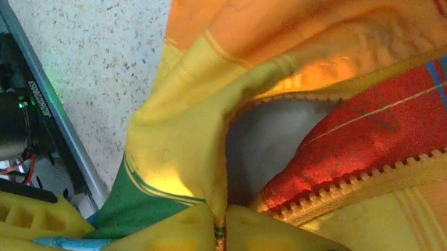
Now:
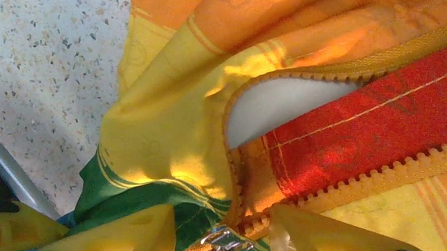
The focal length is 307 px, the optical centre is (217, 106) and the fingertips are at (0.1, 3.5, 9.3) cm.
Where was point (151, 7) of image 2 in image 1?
[178, 36]
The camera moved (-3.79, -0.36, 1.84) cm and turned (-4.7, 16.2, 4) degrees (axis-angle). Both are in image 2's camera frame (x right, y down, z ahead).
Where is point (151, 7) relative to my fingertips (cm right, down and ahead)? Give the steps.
In image 1: (178, 36)
Lens distortion: small
Without the rotation = (178, 36) rotated by (4.7, -16.2, -4) degrees = (75, 8)
Shift in x = 75 - 151 = -76 px
Pixels from centre = 75 - 217 = -142 px
Depth = (focal length * move right - pixels from centre * move ahead) / shift = (307 * (-3.79) - (-142) * 1.84) / (-76) = (-1163.53 - (-261.28)) / (-76) = -902.25 / (-76) = 11.9 cm
Right of the camera = (x - centre x) * depth / focal length = (151 - 217) * 11.9 / 307 = -2.6 cm
Down from the camera = (y - centre y) * depth / focal length = (7 - 106) * 11.9 / 307 = -3.8 cm
From the fingertips = (right, down, depth) - fingertips = (-2.6, -3.8, 11.9) - (0.1, 3.5, 9.3) = (-2.7, -7.3, 2.6) cm
Between the fingers? no
